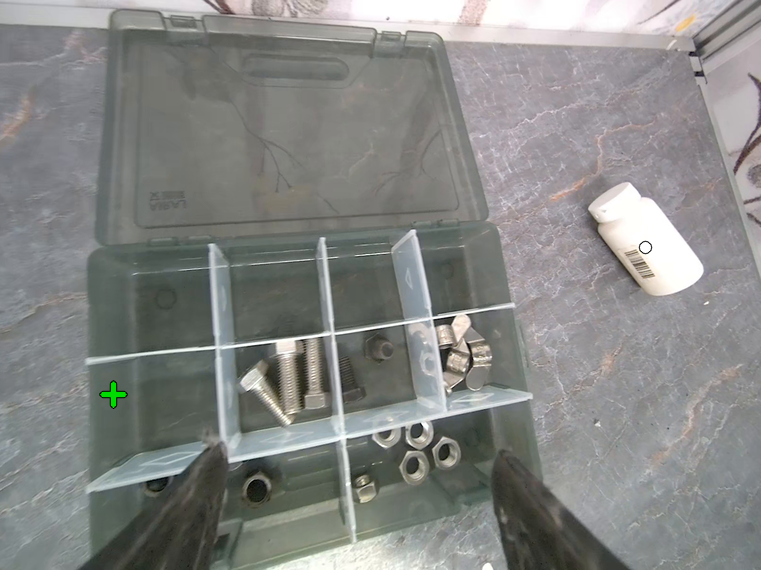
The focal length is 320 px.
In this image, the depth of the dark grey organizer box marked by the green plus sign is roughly 21.5 centimeters.
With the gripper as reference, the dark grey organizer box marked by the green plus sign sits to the left.
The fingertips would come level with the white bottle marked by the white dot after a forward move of 22.1 centimeters.
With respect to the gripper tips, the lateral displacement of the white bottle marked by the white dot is 27.4 centimeters to the right.
